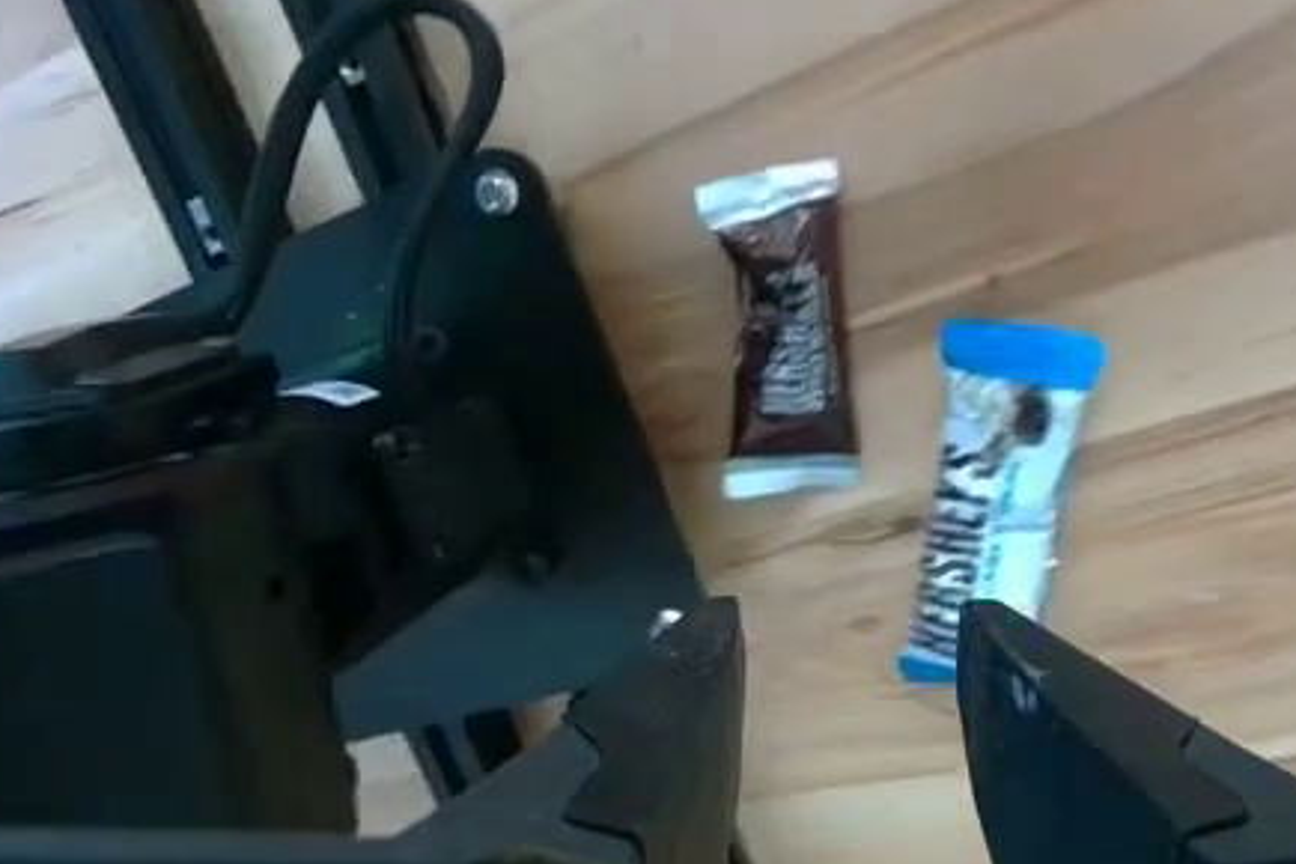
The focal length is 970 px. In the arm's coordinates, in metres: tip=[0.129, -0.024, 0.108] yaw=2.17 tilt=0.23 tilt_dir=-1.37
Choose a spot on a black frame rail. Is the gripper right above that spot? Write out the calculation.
Black frame rail: at (141, 117)
Where the gripper would land: (928, 429)
Gap right in the image ≈ -0.188 m
Gap up in the image ≈ 0.073 m
Image right, in the arm's axes = (cos(yaw), sin(yaw)) = (cos(2.17), sin(2.17)) = (-0.564, 0.826)
Image up, in the arm's axes = (-sin(yaw), cos(yaw)) = (-0.826, -0.564)
Move = gap right × image right + gap up × image up = -0.188 × (-0.564, 0.826) + 0.073 × (-0.826, -0.564) = (0.046, -0.196) m
New position = tip + move = (0.129, -0.024) + (0.046, -0.196) = (0.175, -0.220) m
Distance to move = √(0.046² + (-0.196)²) = 0.201 m
Lined up (within 0.02 m)? 0.201 ≥ 0.02, so no
